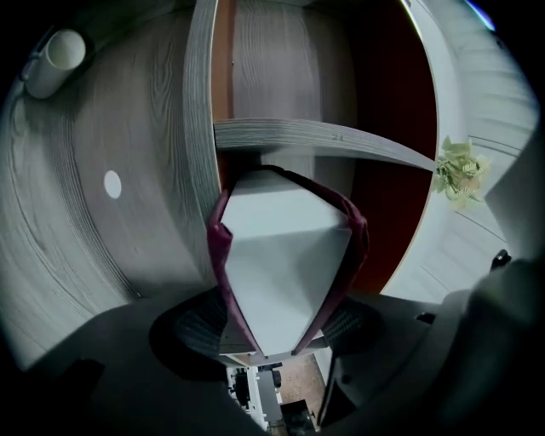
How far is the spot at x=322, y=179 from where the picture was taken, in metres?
Roughly 0.196 m.

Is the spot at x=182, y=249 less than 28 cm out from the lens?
Yes.

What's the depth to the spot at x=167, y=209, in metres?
Roughly 0.170 m.

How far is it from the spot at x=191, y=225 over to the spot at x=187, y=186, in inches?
Roughly 2.5 in.

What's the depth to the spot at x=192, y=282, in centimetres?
Roughly 23.3 cm.

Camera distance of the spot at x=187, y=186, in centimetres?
Roughly 16.4 cm.

